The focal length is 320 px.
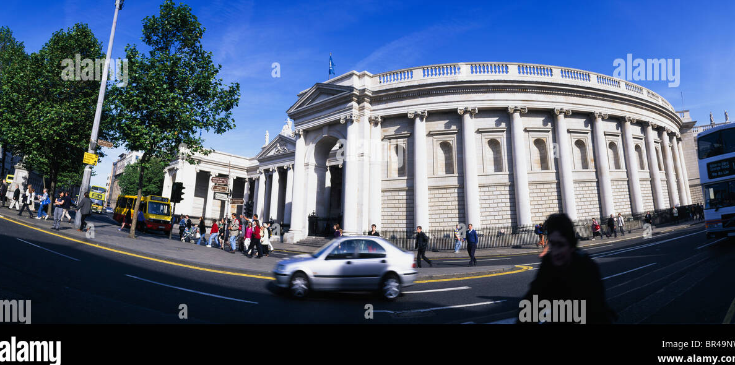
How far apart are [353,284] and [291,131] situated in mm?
42004

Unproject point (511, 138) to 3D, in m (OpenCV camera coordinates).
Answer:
(11.03, -3.39, 24.35)

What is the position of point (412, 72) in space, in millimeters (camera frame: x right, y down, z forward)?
(3685, -9057, 26186)

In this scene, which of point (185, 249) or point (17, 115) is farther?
point (17, 115)

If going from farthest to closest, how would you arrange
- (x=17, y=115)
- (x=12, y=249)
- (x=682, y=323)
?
1. (x=17, y=115)
2. (x=12, y=249)
3. (x=682, y=323)

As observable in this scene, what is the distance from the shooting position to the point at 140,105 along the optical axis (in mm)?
16790

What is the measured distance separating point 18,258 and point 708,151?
24.8m

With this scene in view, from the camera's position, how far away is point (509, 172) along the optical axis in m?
24.1

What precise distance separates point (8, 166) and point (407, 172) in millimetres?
75671

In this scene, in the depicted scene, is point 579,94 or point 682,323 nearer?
point 682,323

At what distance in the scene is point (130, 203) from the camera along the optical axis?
26.2 meters

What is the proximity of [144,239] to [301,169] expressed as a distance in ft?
46.3

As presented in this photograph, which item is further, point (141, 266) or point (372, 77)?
point (372, 77)

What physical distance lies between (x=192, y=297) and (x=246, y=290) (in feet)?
4.79

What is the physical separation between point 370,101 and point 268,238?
14.8 metres

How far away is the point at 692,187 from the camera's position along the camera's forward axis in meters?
37.6

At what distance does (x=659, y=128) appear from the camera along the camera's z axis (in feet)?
100

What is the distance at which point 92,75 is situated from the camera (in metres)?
23.7

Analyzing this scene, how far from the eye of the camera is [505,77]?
24.5 metres

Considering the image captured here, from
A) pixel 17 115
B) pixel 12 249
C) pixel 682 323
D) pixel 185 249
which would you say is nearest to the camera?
pixel 682 323

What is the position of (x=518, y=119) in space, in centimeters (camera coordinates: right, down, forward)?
(1147, -477, 2407)

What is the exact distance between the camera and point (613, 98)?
86.2ft

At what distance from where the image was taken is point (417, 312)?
6236 millimetres
